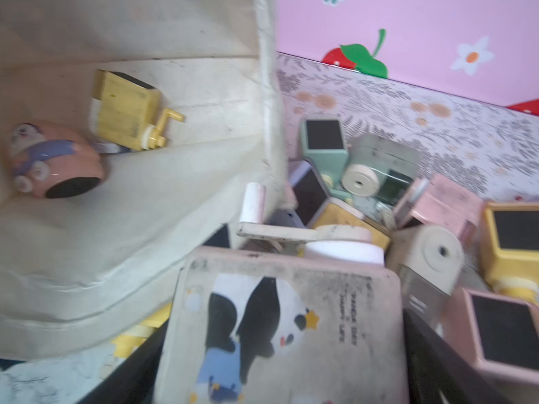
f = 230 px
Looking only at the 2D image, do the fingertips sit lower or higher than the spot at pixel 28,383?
higher
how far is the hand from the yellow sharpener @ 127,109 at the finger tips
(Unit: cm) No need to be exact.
33 centimetres
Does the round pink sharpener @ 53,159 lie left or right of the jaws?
left
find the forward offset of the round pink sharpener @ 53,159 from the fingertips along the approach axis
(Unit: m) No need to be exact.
0.18 metres
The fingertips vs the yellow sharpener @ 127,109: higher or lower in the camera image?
lower
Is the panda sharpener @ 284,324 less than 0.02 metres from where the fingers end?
no
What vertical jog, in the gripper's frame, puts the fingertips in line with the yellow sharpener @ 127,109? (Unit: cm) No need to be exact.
up by 5 centimetres
